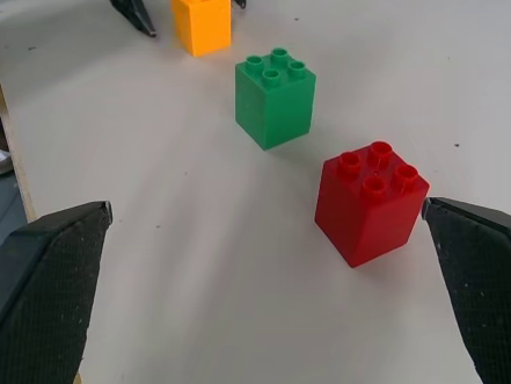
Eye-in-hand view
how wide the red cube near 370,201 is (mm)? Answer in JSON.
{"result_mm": 48}
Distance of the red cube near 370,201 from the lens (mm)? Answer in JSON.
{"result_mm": 171}
